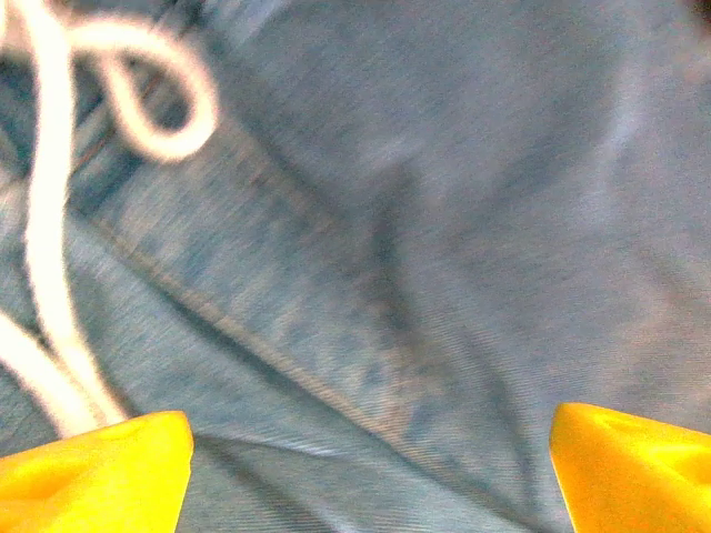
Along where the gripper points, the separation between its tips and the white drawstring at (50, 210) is 4.7 cm.
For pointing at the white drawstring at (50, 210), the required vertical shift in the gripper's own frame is up.
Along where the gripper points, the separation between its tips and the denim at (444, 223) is 9.6 cm.
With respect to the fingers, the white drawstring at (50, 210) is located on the left.
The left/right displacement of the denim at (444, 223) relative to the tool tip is 3.1 cm right.
